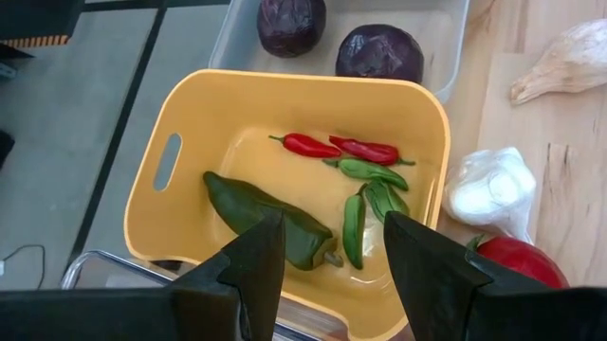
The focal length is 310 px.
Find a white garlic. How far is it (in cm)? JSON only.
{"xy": [493, 189], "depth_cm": 17.1}
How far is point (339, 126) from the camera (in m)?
0.245
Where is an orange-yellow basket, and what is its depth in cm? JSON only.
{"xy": [186, 119], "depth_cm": 24.9}
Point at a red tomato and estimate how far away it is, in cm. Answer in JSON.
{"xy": [517, 260], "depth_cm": 15.6}
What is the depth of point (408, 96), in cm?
18.1
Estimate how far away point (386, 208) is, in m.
0.218
